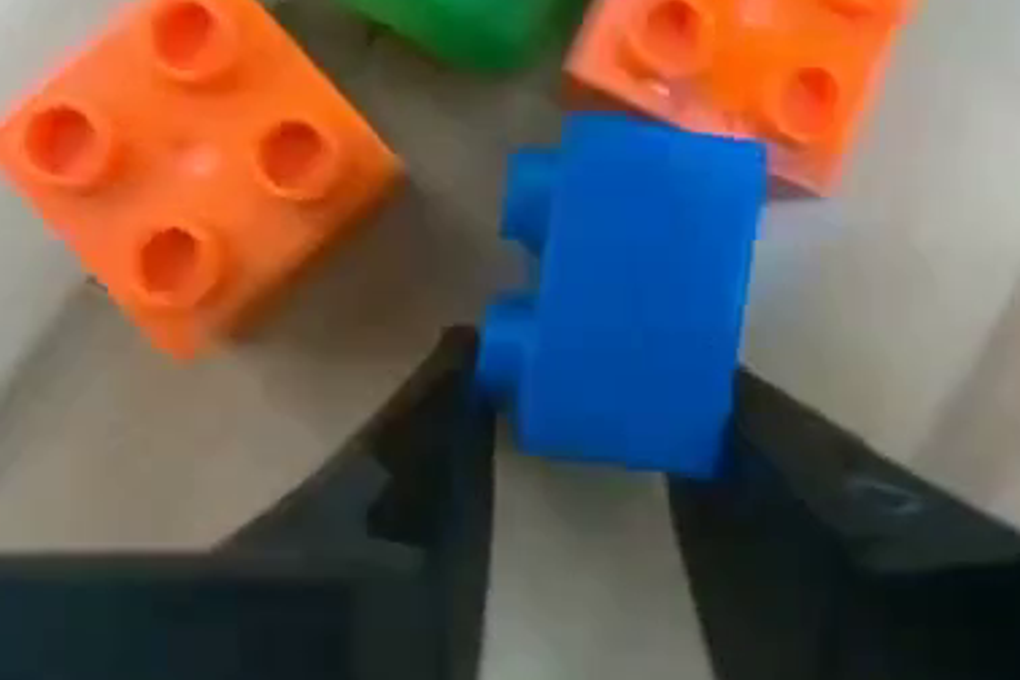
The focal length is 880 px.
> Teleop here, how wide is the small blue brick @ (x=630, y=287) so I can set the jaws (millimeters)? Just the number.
19
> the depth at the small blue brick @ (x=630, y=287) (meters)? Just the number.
0.077
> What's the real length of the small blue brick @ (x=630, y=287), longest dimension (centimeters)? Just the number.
3.0
